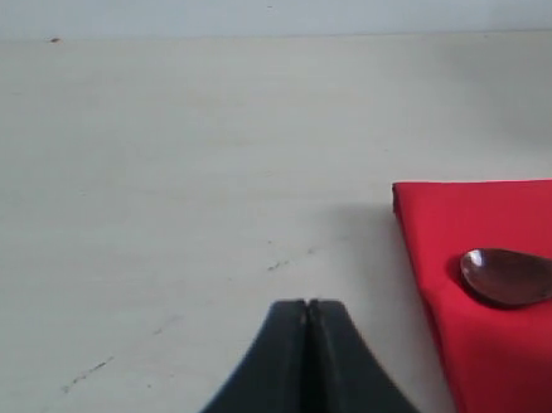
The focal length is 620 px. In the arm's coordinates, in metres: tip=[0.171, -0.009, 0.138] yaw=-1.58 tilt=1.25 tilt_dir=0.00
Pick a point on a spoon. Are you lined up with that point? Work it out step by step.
Spoon: at (507, 277)
Spot straight below the gripper: below the image
Error right in the image ≈ 0.109 m
Error up in the image ≈ 0.165 m
Image right, in the arm's axes = (cos(yaw), sin(yaw)) = (cos(-1.58), sin(-1.58)) = (-0.009, -1.000)
Image up, in the arm's axes = (-sin(yaw), cos(yaw)) = (1.000, -0.009)
Move = error right × image right + error up × image up = 0.109 × (-0.009, -1.000) + 0.165 × (1.000, -0.009) = (0.164, -0.110) m
Target = tip + move = (0.171, -0.009) + (0.164, -0.110) = (0.335, -0.119) m
Length of the move = √(0.164² + (-0.110)²) = 0.197 m
Lined up (within 0.02 m)? 0.197 ≥ 0.02, so no
